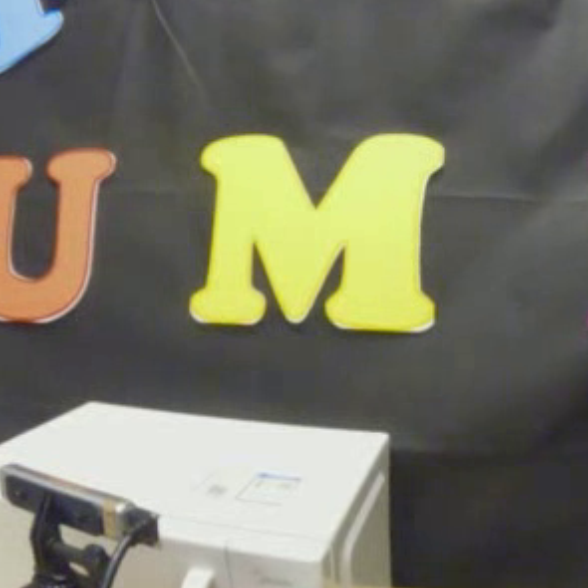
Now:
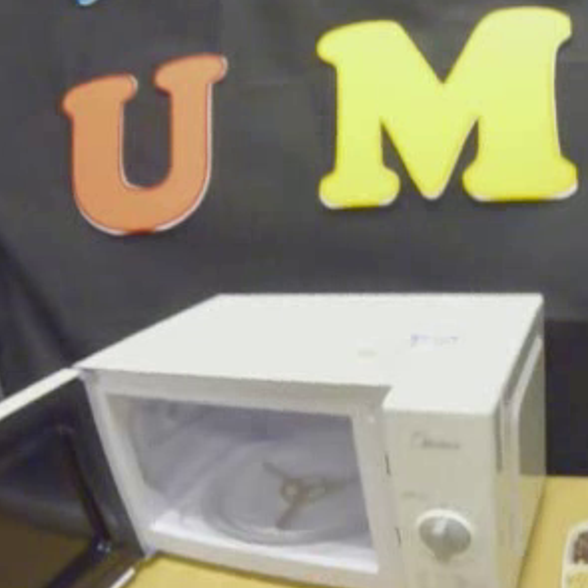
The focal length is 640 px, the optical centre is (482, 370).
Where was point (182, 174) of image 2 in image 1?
[64, 270]
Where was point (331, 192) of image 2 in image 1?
[201, 307]
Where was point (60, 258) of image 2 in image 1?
out of view
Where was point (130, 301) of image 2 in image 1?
[7, 386]
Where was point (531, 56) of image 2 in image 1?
[402, 186]
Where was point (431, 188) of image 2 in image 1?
[295, 312]
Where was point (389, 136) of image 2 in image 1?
[260, 256]
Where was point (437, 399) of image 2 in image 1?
[275, 542]
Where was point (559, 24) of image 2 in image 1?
[432, 153]
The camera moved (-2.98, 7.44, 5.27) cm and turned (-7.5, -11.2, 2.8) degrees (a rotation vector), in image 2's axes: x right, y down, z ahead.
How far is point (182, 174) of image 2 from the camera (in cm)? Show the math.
Match in image 1: (64, 270)
Lens distortion: too large to triangulate
Depth by eye ≈ 86.7 cm
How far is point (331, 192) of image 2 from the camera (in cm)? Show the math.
Match in image 1: (201, 307)
Lens distortion: too large to triangulate
Depth by eye ≈ 85.8 cm
